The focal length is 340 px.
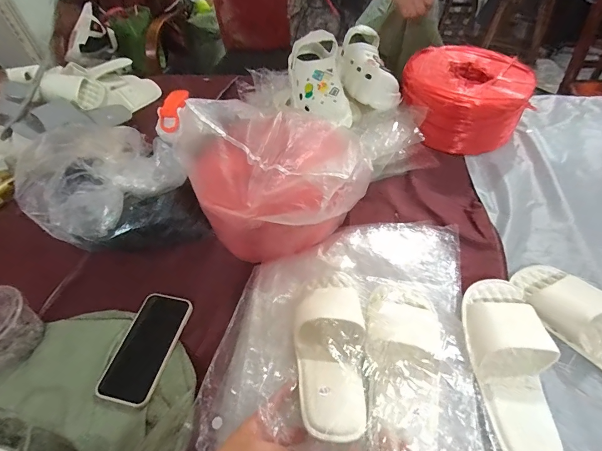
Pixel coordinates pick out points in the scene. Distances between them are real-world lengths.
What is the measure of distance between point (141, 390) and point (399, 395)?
1.126 ft

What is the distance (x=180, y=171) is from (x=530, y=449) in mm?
623

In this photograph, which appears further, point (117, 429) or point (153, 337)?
point (153, 337)

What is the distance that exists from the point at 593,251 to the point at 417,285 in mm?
307

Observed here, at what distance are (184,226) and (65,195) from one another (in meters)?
0.188

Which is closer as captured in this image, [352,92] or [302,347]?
[302,347]

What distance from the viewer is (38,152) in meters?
0.525

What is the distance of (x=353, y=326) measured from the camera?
16.85 inches

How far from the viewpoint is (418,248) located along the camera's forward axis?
1.834ft

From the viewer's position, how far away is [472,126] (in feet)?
2.378

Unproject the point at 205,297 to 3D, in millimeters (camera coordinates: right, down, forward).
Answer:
(-159, 119, 565)

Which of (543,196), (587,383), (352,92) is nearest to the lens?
(587,383)

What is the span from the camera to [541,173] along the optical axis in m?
0.680

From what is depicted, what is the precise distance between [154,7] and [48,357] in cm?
153.2

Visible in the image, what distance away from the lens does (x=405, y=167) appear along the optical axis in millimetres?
728

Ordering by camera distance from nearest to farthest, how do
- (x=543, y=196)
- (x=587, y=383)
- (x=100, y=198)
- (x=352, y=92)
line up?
(x=587, y=383)
(x=100, y=198)
(x=543, y=196)
(x=352, y=92)

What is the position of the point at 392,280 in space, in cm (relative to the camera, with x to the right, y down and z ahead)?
(14.2, 8.6, 52.8)

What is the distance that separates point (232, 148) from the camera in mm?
546

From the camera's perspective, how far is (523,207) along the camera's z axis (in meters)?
0.624

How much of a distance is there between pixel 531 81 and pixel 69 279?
959 millimetres

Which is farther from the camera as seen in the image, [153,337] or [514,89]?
[514,89]

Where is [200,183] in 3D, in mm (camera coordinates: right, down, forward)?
(-167, -69, 566)

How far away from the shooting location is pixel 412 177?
714 millimetres
